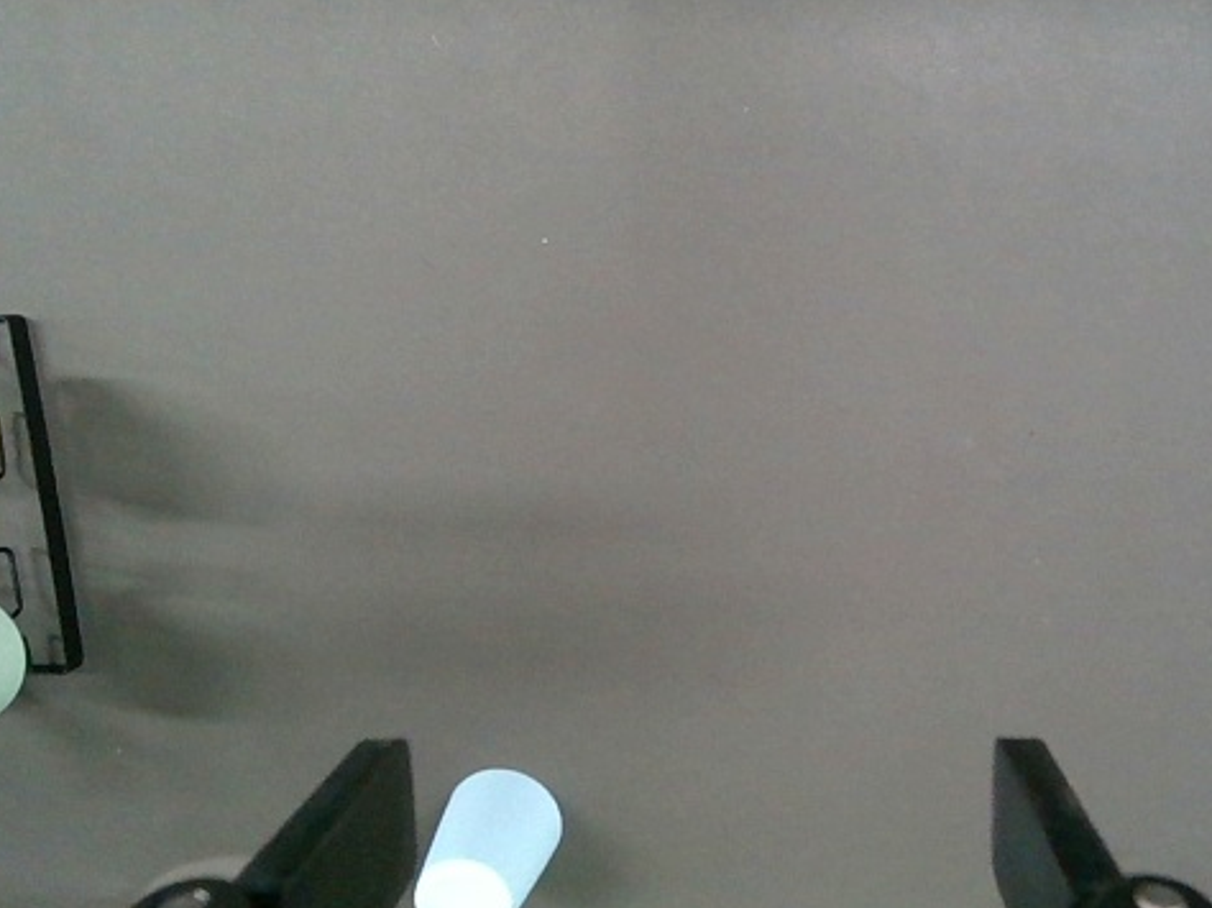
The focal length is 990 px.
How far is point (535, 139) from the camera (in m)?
0.556
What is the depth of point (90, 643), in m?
0.633
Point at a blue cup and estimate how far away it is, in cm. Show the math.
Location: (489, 858)
Edges: (436, 834), (535, 884)
Size in pixels = √((535 - 436)² + (884 - 834)²) = 111 px
Real size ≈ 6.5 cm
Depth = focal length × real size / size in pixels = 990 × 6.5 / 111 = 58.0 cm
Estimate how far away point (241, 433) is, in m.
0.600
